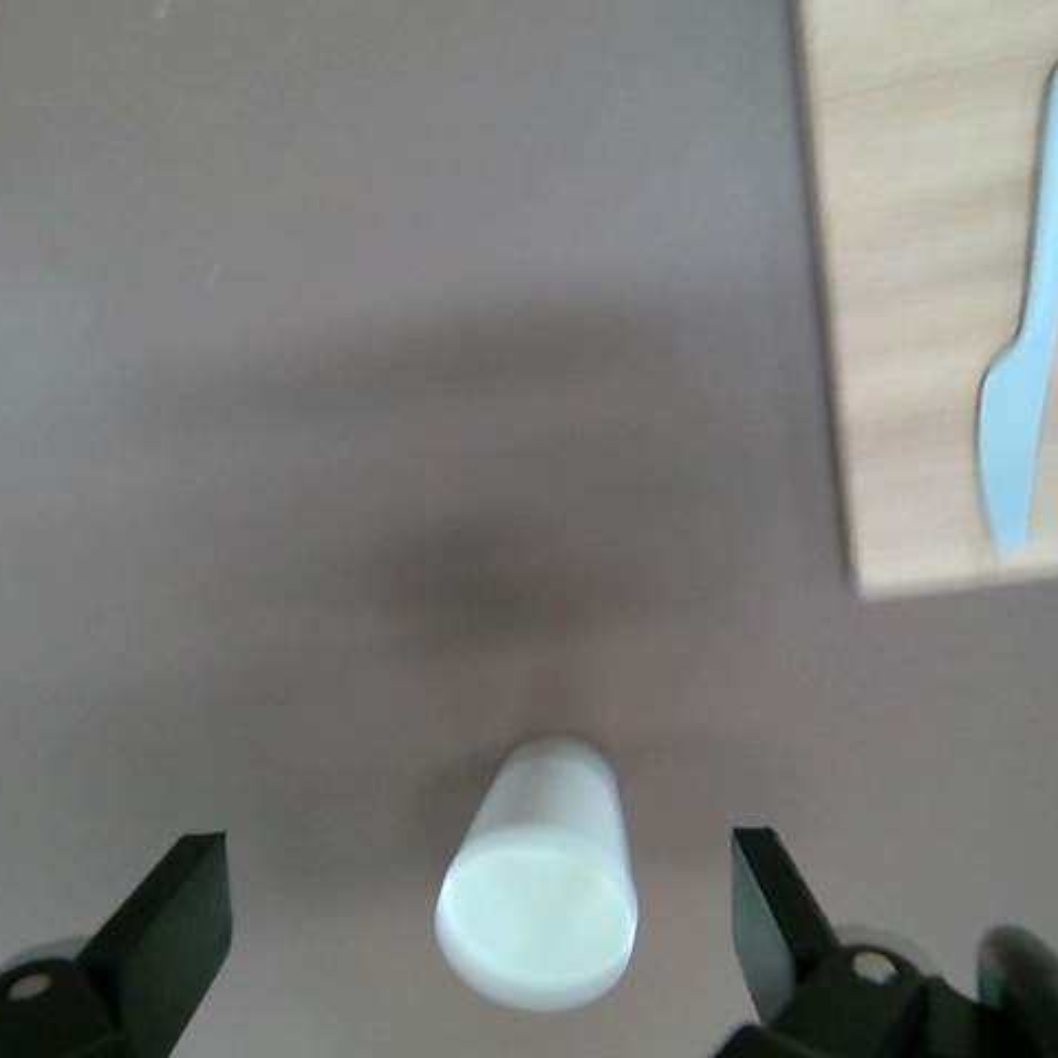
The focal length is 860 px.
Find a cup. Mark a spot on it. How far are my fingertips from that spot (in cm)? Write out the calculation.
Where the fingertips would meet: pixel (480, 843), depth ~ 16.4 cm
Cup: pixel (567, 924), depth ~ 32.4 cm
Ahead = object depth - fingertip depth = 32.4 - 16.4 = 16.0 cm
Right of the fingertips ~ 2.3 cm
Down from the fingertips ~ 9.0 cm
Distance = sqrt(ahead**2 + right**2 + down**2) = sqrt(16.0**2 + 2.3**2 + 9.0**2) = 18.5 cm
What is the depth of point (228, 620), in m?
0.394
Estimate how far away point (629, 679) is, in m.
0.381
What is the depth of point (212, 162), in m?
0.332
